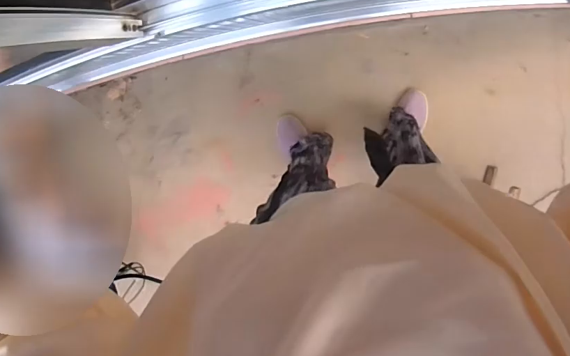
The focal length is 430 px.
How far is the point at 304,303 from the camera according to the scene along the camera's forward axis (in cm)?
24.5

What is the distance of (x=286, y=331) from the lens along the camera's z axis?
0.233m

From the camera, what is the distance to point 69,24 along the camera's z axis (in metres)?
0.454

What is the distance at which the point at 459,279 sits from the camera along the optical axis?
0.773ft

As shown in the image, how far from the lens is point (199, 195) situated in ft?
4.984

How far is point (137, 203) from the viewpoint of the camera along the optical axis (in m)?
1.568

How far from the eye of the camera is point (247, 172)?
4.788 feet

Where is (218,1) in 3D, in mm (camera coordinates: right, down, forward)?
(-106, -260, 599)

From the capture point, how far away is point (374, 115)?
4.284ft

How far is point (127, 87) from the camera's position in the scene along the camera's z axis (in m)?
1.383
